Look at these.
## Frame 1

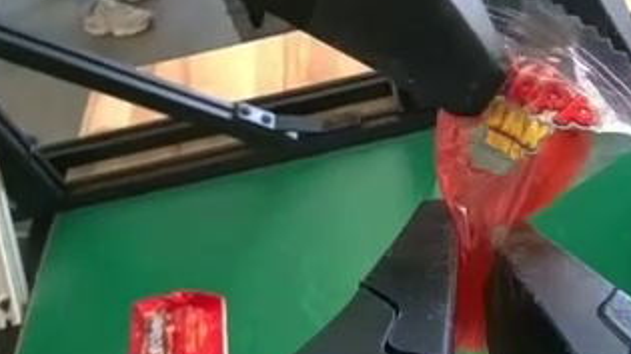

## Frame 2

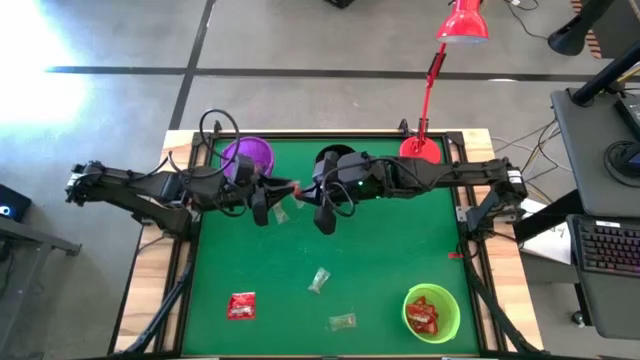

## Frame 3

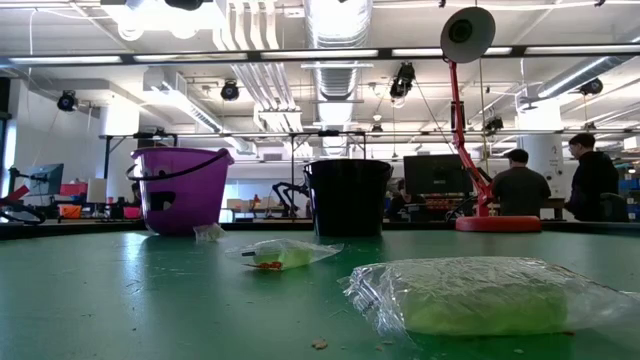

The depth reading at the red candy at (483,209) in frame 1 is 9 cm.
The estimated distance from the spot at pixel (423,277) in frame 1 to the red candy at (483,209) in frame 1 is 2 cm.
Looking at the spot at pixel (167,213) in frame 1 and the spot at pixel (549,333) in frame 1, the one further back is the spot at pixel (167,213) in frame 1.
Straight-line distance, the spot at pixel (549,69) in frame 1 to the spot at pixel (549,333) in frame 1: 4 cm.
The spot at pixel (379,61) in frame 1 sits 10 cm from the camera.
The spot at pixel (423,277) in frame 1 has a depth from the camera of 8 cm.
